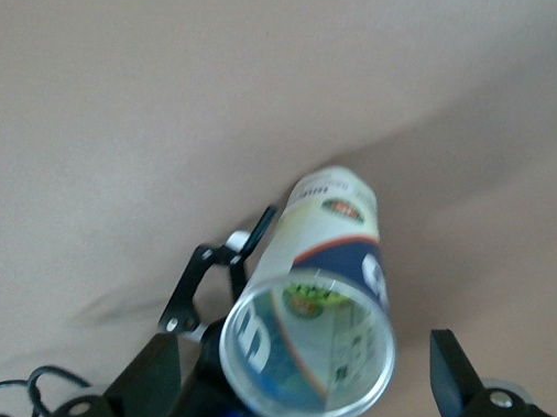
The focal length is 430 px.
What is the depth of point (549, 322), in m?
0.402
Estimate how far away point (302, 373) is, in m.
0.231
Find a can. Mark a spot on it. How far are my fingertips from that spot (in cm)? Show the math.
Where the fingertips would meet: at (305, 338), depth ~ 16.4 cm
Can: at (310, 373), depth ~ 23.1 cm
Ahead = object depth - fingertip depth = 23.1 - 16.4 = 6.7 cm
Right of the fingertips ~ -0.2 cm
Down from the fingertips ~ 4.4 cm
Straight-line distance = sqrt(ahead**2 + right**2 + down**2) = sqrt(6.7**2 + (-0.2)**2 + 4.4**2) = 8.0 cm
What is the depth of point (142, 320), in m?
0.423
